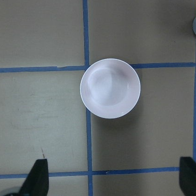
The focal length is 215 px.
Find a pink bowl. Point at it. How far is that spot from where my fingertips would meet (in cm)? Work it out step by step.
Where the fingertips would meet: at (112, 162), depth ≈ 16.0 cm
Pink bowl: at (110, 88), depth ≈ 46.6 cm
Forward = object depth - fingertip depth = 46.6 - 16.0 = 30.6 cm
Right of the fingertips ≈ 1.8 cm
Down from the fingertips ≈ -4.9 cm
Total distance = sqrt(forward^2 + right^2 + down^2) = sqrt(30.6^2 + 1.8^2 + (-4.9)^2) = 31.0 cm
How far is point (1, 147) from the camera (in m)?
0.48
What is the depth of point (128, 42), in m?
0.46
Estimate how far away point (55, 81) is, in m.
0.46
